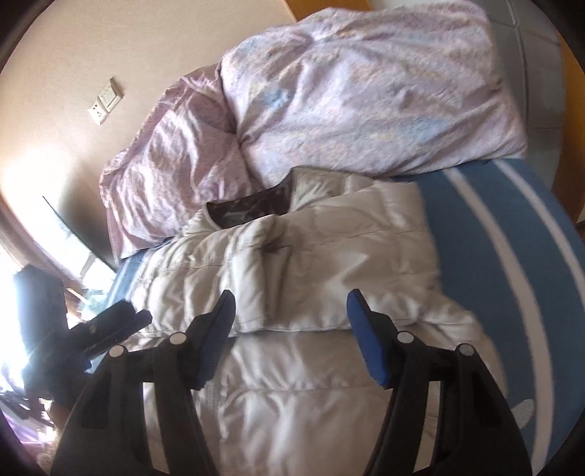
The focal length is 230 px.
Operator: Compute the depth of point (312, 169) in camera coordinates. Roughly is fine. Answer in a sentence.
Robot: Point (312, 169) has a depth from the camera of 37 cm.
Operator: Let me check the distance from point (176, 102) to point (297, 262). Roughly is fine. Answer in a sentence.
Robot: Point (176, 102) and point (297, 262) sit about 43 cm from each other.
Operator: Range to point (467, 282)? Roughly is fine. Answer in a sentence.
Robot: Point (467, 282) sits 20 cm from the camera.
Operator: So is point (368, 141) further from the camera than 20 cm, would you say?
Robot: yes
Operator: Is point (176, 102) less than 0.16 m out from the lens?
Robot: no
